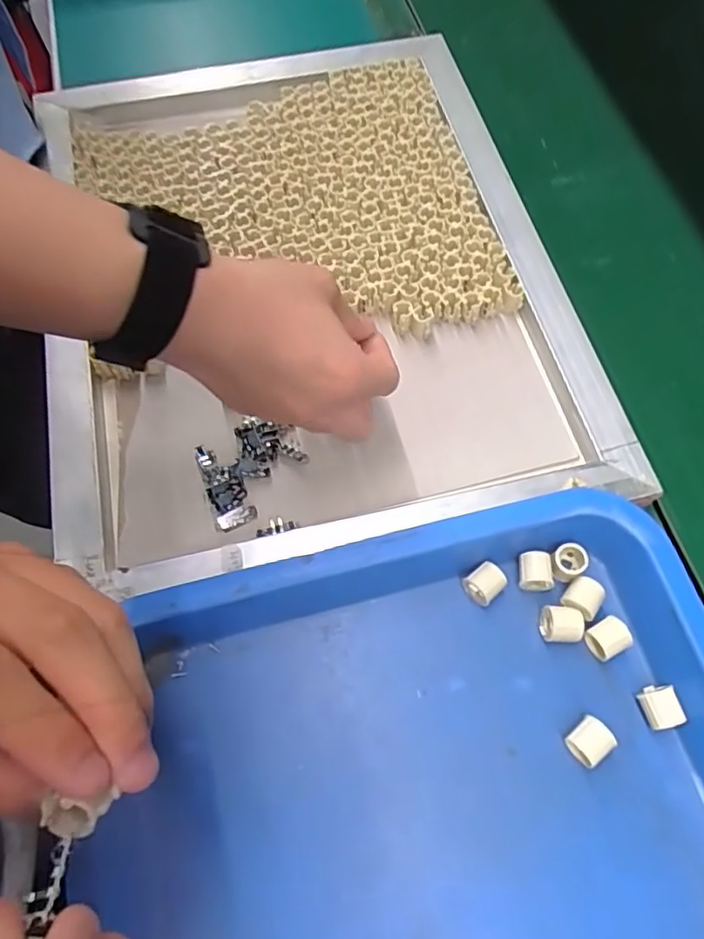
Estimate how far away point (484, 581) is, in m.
0.354
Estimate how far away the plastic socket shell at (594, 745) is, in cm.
32.5
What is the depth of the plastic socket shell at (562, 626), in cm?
35.2
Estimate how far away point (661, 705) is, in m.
0.327
